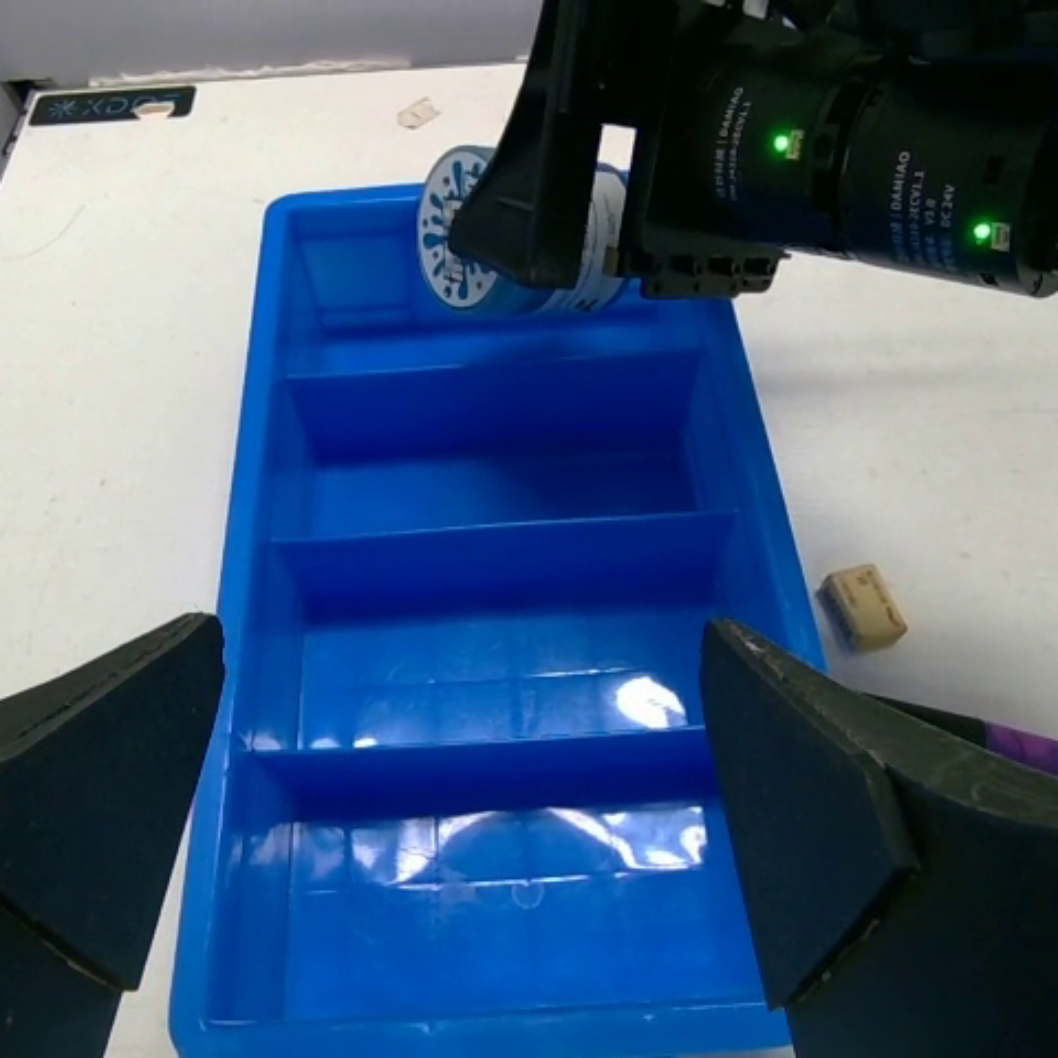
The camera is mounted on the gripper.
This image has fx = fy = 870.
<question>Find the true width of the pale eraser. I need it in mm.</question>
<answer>25mm</answer>
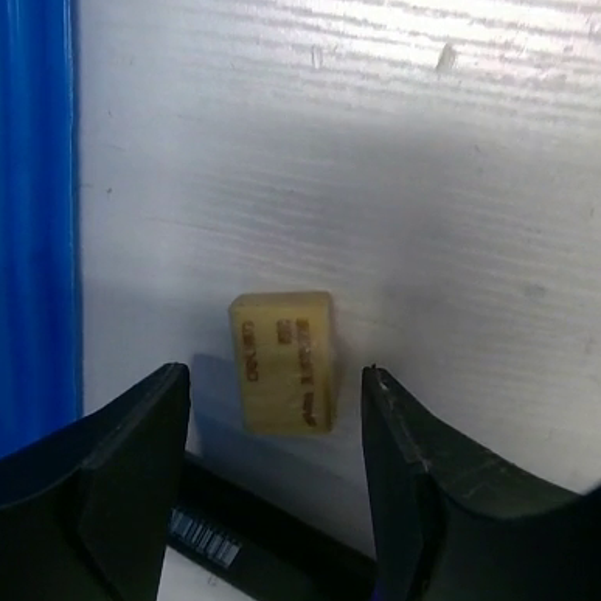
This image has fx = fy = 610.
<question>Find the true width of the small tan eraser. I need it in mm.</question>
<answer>23mm</answer>
